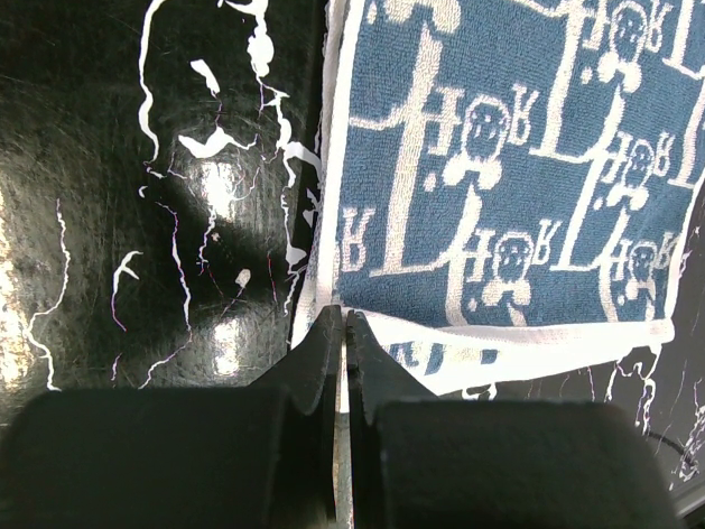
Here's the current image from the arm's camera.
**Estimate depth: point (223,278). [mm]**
156 millimeters

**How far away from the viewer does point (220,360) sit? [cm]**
16.3 centimeters

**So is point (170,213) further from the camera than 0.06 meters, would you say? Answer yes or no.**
yes

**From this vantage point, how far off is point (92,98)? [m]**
0.124 meters

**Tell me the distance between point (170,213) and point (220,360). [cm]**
5.8 centimeters

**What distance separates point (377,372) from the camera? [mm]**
90 millimeters

